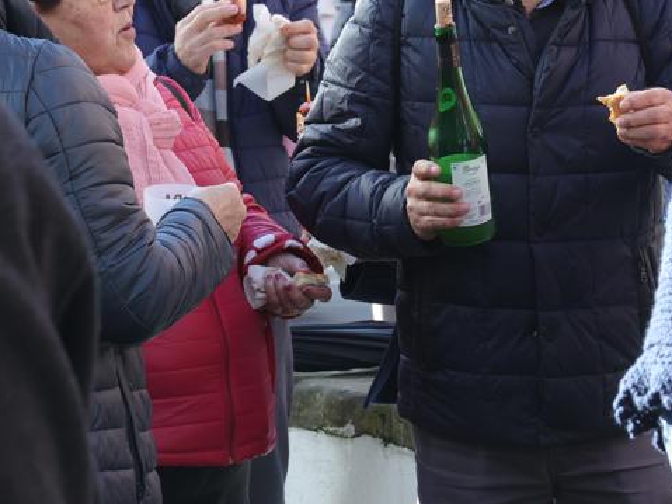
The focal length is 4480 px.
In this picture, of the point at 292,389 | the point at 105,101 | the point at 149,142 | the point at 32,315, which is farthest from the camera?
the point at 292,389

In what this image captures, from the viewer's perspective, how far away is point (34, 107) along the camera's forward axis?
712cm

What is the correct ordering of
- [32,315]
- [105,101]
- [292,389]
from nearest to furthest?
[32,315] < [105,101] < [292,389]

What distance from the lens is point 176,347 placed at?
8819 mm

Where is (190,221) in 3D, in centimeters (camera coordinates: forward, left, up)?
(781, 25, 5)

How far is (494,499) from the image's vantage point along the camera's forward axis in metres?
8.53

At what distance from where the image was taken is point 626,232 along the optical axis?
27.9 ft

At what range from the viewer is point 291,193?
350 inches

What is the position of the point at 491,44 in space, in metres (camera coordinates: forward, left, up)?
(8.49, -0.29, 0.39)

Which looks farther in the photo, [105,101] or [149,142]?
[149,142]

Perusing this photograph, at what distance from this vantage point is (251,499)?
33.6ft

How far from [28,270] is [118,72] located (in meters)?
5.07

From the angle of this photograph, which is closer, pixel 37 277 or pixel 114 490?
pixel 37 277

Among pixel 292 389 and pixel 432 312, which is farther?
pixel 292 389

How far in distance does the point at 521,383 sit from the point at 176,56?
291cm

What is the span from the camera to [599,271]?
838 centimetres

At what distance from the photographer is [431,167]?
8127 millimetres

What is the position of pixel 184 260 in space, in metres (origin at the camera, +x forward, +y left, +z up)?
(7.54, 0.25, -0.01)

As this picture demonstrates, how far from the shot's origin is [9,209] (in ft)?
11.7

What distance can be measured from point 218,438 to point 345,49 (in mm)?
801

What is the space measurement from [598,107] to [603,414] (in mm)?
586

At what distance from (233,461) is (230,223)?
36.3 inches

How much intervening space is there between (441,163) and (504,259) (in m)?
0.29
